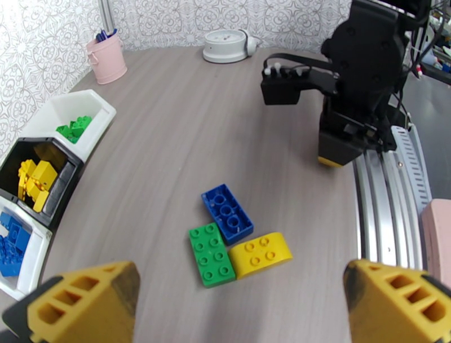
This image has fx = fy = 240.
The blue brick at [235, 225] vs the clock at [226, 45]: smaller in real life is the blue brick.
Sliding the clock at [226, 45] over to the blue brick at [235, 225] would move it in the image in this vertical direction: down.
Compared with the clock at [226, 45], the green brick at [215, 267] is, in distance from the camera, closer.
the on-screen vertical direction for getting the yellow brick at [259, 254] to the clock at [226, 45] is up
The vertical direction in the picture that takes the green brick at [215, 267] to the clock at [226, 45] is up.
the blue brick at [235, 225] is the destination; in depth from the camera, the clock at [226, 45] goes closer
Along the camera's depth axis, the clock at [226, 45] relative to the yellow brick at [259, 254] is farther.
